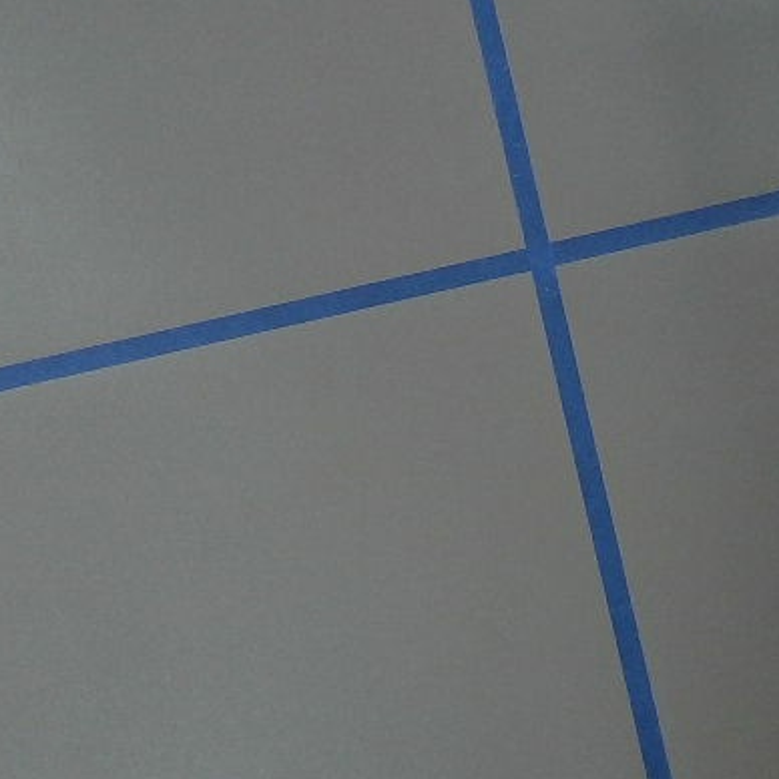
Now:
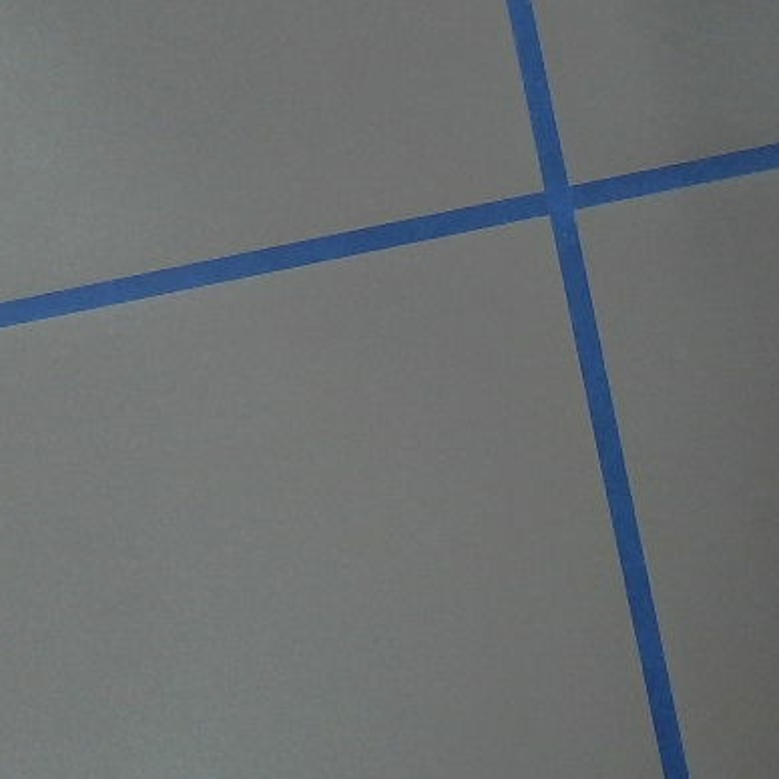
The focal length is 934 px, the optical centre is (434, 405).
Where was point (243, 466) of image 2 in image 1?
[240, 519]
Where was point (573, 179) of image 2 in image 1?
[553, 236]
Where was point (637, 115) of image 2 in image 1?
[614, 172]
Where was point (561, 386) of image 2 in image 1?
[546, 435]
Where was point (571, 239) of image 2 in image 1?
[552, 293]
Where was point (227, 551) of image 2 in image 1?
[226, 602]
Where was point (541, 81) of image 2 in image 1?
[520, 142]
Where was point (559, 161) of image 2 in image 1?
[539, 219]
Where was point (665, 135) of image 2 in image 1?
[641, 191]
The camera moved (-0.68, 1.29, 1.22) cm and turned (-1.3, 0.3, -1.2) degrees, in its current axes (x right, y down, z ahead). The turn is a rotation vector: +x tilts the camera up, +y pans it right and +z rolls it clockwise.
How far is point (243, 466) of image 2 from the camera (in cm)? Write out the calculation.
In image 1: (240, 519)
Lens distortion: small
Without the rotation = (240, 519) rotated by (1.3, -0.3, 1.2) degrees = (233, 494)
Shift in y = 494 - 466 = 28 px
Pixels from centre = 494 - 405 = 89 px
Depth = (focal length · move down - pixels from centre · move ahead) / shift = (934 · 1.29 - 89 · 1.22) / 28 = (1204.86 - 108.58) / 28 = 1096.28 / 28 = 39.2 cm
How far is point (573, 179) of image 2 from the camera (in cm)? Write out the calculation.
In image 1: (553, 236)
Lens distortion: small
Without the rotation = (553, 236) rotated by (1.3, -0.3, 1.2) degrees = (552, 217)
Shift in y = 217 - 179 = 38 px
Pixels from centre = 217 - 405 = -188 px
Depth = (focal length · move down - pixels from centre · move ahead) / shift = (934 · 1.29 - (-188) · 1.22) / 38 = (1204.86 - (-229.36)) / 38 = 1434.22 / 38 = 37.7 cm
